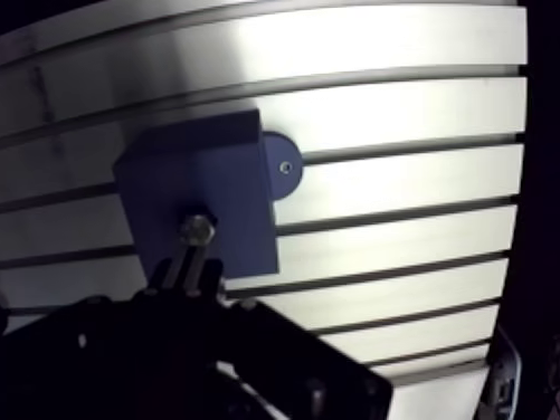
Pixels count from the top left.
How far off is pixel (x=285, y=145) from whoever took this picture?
26.1 cm
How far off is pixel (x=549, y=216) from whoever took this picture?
144.7 cm
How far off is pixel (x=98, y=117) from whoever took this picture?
26.3 cm
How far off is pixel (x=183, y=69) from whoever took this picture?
24.7 cm
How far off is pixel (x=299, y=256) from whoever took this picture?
31.0 cm
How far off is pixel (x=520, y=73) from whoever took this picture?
26.3 cm
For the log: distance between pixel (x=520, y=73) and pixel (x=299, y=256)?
21.3 cm
